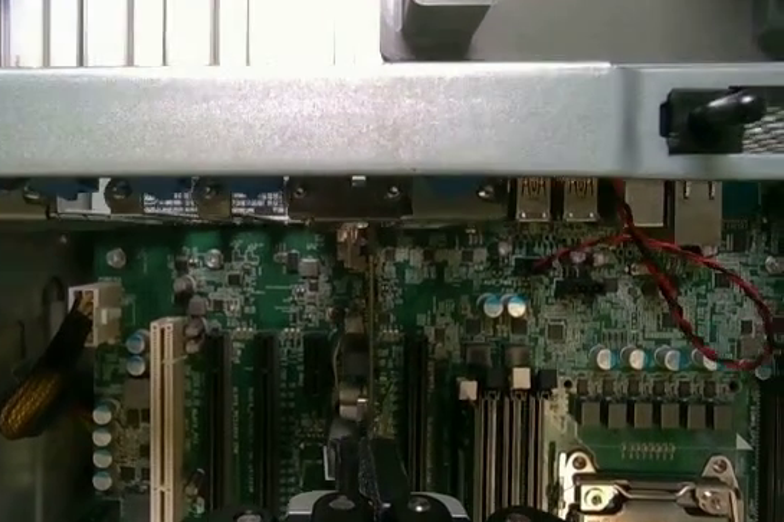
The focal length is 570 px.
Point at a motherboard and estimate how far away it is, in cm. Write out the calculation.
Pixel: (548, 388)
Edge pixels: (95, 359), (758, 400)
Size in pixels = sqrt((758 - 95)^2 + (400 - 359)^2) = 664 px
Physical size: about 27.5 cm
Depth = focal length * physical size / size in pixels = 570 * 27.5 / 664 = 23.6 cm
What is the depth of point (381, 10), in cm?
24.7
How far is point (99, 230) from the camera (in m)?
0.24
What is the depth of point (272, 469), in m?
0.24
